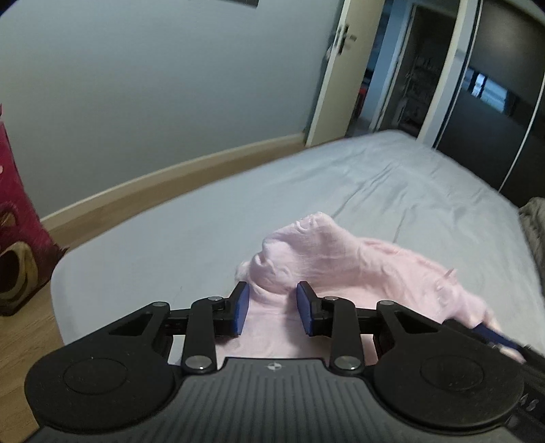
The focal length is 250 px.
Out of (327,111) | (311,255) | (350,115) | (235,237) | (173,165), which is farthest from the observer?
(350,115)

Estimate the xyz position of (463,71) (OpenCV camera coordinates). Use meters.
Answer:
(1.710, -1.407, 1.470)

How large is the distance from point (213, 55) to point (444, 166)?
128.7 cm

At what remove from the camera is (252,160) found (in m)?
1.67

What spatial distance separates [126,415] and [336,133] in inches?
100.80

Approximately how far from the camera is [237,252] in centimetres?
37.6

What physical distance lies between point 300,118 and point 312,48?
0.57m

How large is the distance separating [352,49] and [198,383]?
231.1 centimetres

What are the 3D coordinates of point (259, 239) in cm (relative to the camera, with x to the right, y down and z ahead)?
(-2.4, 1.9, 40.5)

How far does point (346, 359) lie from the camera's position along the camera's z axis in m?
0.06

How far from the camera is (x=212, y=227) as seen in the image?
1.334ft

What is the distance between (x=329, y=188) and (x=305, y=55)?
1.38m

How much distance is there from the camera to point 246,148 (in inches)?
64.16

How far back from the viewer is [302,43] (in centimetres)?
133.3

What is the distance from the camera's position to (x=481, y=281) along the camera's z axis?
43.2 cm

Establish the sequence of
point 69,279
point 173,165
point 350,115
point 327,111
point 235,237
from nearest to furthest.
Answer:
point 69,279 → point 235,237 → point 173,165 → point 327,111 → point 350,115

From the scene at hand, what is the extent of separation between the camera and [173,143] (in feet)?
3.92

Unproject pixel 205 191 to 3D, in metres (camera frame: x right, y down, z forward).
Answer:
(-0.131, -0.070, 0.475)

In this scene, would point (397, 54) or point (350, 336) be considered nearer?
point (350, 336)

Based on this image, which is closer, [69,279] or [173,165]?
[69,279]

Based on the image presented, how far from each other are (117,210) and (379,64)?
3599 mm

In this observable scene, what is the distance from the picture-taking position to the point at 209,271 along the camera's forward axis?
0.34 meters

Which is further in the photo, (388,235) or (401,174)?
(401,174)
